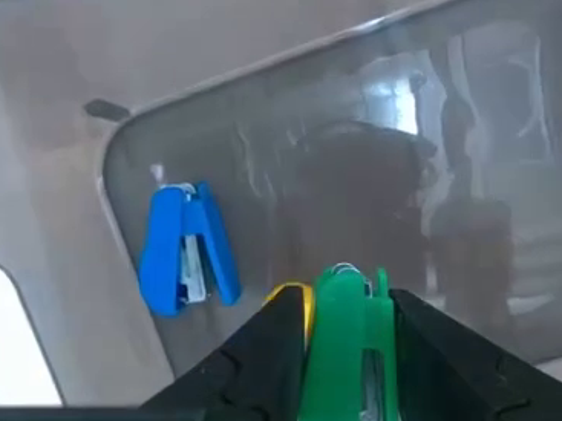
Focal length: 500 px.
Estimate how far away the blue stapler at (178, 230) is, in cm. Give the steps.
True size: about 3.6 cm
Edges: (169, 185), (193, 302)
Size in pixels = sqrt((193 - 169)^2 + (302 - 185)^2) = 119 px
Distance = focal length * true size / size in pixels = 500 * 3.6 / 119 = 15.1 cm
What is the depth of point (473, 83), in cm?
15.5
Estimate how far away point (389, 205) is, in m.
0.16
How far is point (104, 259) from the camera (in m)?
0.17
